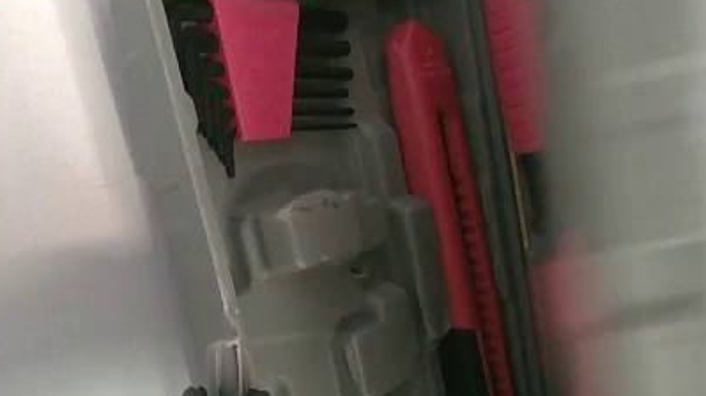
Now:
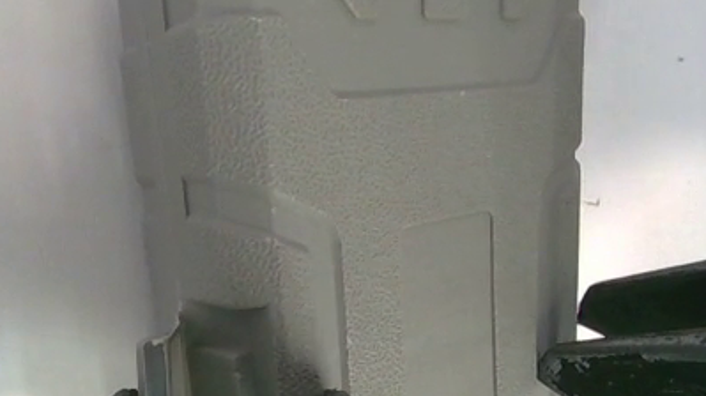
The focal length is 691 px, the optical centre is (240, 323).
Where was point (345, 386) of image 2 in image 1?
moved
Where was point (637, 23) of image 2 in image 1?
hidden
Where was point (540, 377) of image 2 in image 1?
moved
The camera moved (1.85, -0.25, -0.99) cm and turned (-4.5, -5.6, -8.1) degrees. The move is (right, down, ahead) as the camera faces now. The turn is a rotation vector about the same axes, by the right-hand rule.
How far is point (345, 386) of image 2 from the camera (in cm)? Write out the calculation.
Same point in image 1: it moved, so can't triangulate
Depth by eye ≈ 15.2 cm
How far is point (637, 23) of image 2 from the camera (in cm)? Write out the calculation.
Same point in image 1: hidden, so can't triangulate
Depth by eye ≈ 26.7 cm
